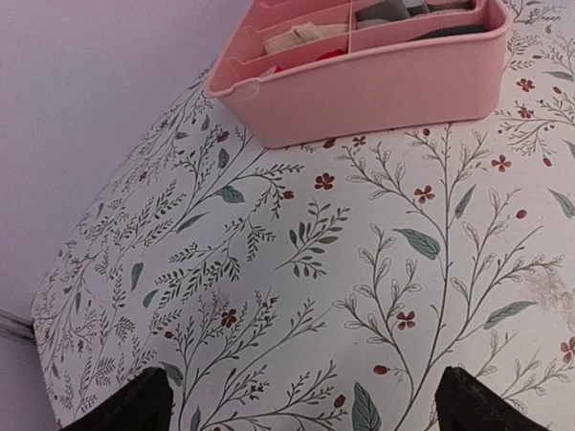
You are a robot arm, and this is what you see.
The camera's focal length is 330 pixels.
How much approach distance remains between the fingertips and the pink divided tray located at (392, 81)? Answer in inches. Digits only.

6

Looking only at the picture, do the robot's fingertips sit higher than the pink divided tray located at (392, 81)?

no

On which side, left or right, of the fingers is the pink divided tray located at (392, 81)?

right

